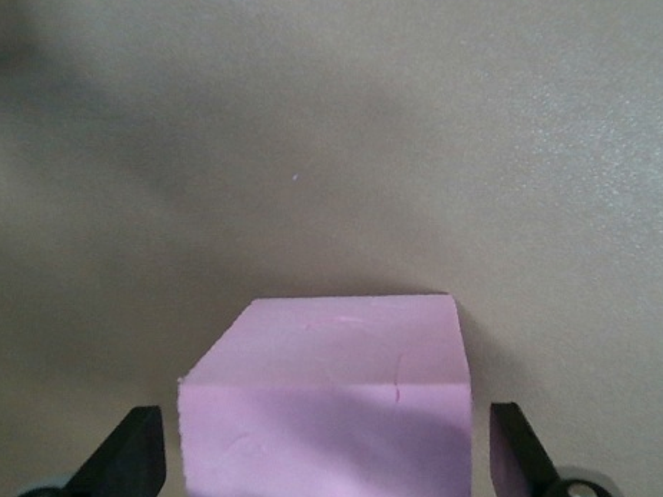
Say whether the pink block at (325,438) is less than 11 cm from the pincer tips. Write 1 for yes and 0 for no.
1
